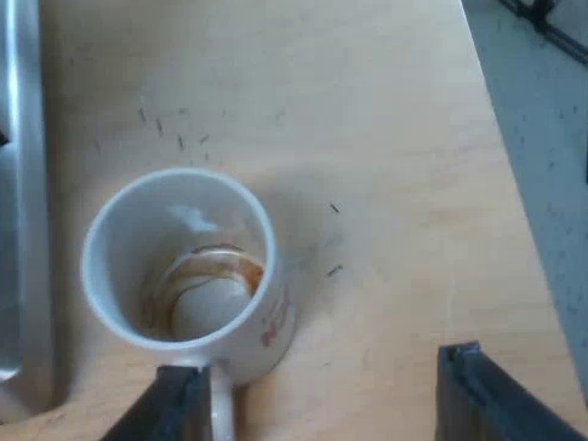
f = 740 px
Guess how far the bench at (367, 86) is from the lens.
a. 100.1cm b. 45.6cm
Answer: b. 45.6cm
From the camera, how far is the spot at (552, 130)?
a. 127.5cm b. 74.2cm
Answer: a. 127.5cm
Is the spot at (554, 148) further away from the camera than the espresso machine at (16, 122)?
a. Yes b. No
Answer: a. Yes
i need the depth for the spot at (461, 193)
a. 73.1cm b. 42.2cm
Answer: b. 42.2cm
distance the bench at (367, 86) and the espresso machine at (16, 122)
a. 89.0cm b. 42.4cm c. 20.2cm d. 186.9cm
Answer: c. 20.2cm
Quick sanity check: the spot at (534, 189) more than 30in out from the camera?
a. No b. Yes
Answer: b. Yes
